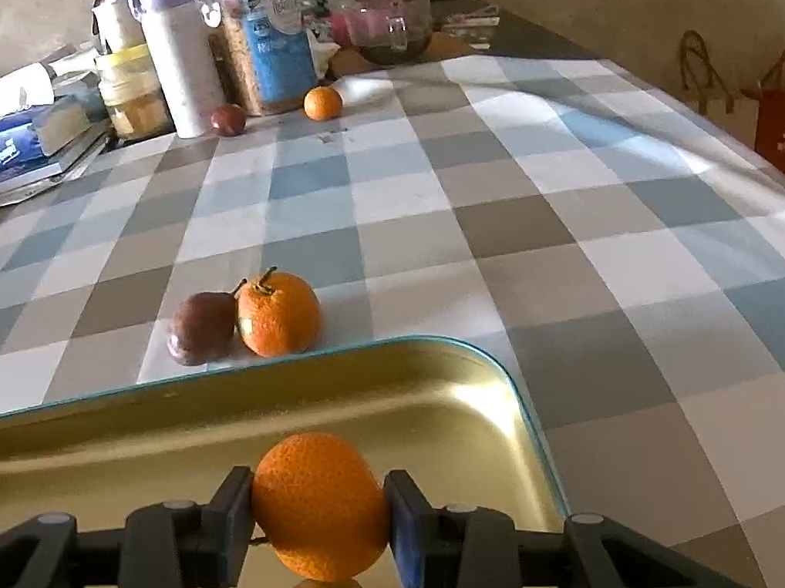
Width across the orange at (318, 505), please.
2.7cm
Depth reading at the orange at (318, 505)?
11.9cm
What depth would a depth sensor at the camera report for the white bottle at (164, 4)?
49.8cm
